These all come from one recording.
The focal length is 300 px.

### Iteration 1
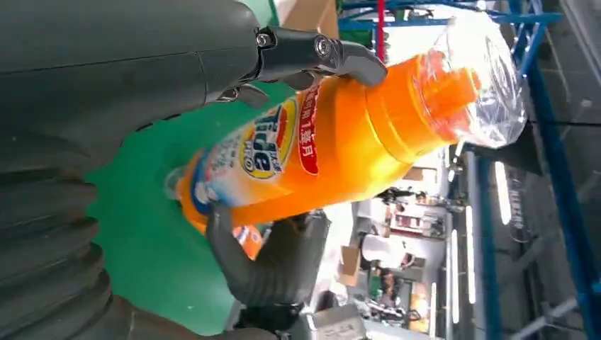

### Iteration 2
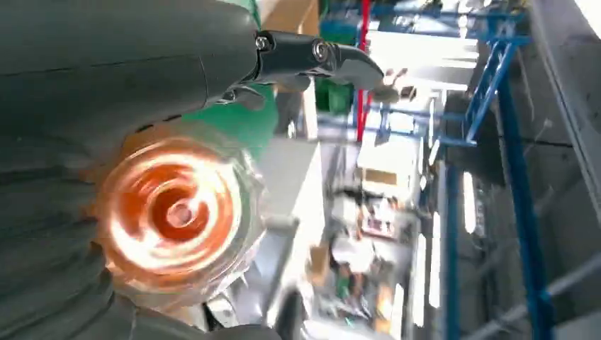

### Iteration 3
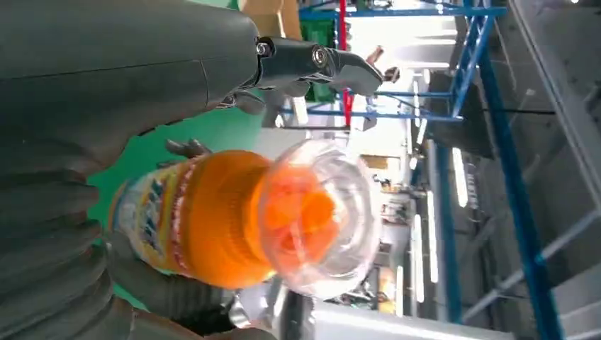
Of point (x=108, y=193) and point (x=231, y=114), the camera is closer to point (x=108, y=193).
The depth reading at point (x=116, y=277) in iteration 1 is 0.399 m.
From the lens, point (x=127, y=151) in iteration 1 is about 0.409 m away.
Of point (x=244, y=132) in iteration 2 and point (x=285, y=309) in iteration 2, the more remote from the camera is point (x=285, y=309) in iteration 2.
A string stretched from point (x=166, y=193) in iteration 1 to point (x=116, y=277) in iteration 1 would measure 0.137 m.
